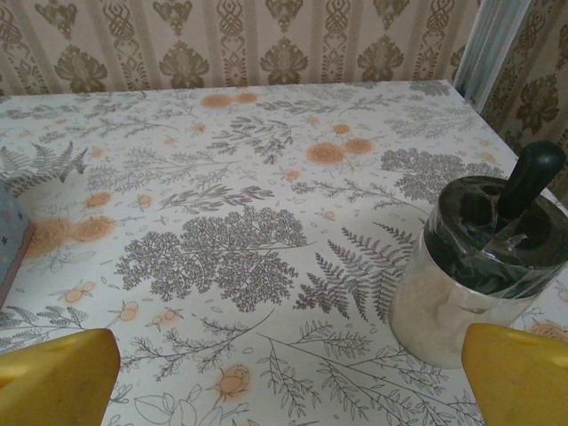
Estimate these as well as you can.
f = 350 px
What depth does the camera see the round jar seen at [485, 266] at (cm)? 15.1 cm.
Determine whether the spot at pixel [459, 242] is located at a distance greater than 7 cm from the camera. Yes.
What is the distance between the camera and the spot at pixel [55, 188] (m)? 0.342 m.
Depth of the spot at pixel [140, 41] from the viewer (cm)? 45.8 cm.
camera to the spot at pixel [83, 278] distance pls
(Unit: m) 0.269 m.
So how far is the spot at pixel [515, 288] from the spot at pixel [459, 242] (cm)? 3.2 cm.
